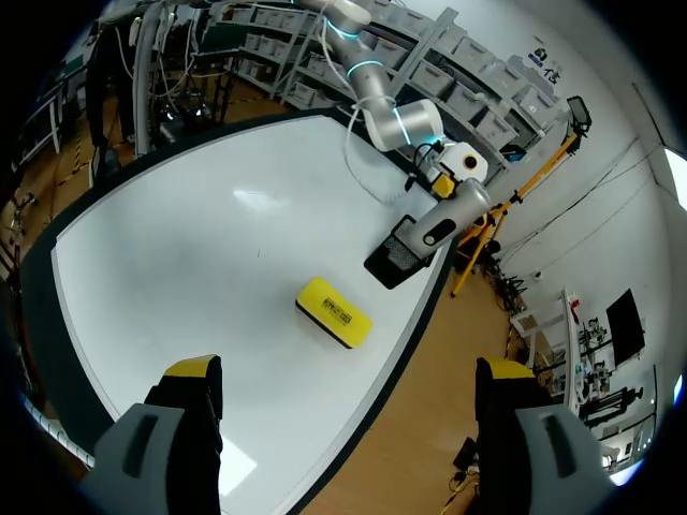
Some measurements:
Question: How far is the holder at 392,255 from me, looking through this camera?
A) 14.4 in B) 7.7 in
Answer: A

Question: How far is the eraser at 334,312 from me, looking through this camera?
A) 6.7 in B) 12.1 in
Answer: B

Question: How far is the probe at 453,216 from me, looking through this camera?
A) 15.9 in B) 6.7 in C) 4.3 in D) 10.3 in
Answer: D

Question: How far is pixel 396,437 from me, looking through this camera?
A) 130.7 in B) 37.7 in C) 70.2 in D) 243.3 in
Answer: B

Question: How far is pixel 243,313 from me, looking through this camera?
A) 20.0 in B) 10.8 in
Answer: B

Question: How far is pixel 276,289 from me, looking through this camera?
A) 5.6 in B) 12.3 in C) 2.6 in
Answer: B

